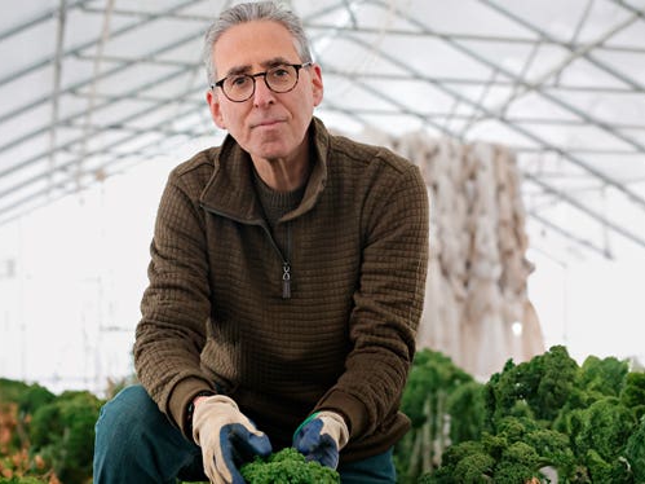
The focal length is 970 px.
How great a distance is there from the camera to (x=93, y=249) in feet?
33.5

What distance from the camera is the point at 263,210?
5.70 ft

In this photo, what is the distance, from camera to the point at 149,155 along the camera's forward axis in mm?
11116

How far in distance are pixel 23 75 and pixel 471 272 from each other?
3428 millimetres

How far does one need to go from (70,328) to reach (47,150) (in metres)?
1.70

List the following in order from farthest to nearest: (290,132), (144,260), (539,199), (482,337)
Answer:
(539,199), (144,260), (482,337), (290,132)

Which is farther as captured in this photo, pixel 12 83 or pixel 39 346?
pixel 39 346

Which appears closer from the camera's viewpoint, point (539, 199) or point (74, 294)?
point (74, 294)

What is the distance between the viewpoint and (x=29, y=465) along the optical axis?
8.38ft

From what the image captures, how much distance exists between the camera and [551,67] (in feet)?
28.9

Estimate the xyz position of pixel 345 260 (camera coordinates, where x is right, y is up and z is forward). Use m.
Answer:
(0.04, -0.03, 1.69)

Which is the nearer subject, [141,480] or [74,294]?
[141,480]

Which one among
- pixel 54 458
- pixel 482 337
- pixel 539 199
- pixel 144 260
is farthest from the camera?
pixel 539 199

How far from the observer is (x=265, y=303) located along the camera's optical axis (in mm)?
1699

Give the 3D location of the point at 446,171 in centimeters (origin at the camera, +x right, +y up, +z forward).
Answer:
(85, 48, 672)

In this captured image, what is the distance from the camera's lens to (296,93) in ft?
5.28

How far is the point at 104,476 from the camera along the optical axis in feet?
5.44

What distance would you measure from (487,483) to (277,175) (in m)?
0.63

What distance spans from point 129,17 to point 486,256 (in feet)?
9.98

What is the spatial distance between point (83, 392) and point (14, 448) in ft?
0.83

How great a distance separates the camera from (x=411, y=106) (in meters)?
10.5

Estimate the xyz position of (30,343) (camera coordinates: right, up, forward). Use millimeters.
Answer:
(-2753, -956, 9119)

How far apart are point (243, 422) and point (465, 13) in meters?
7.21
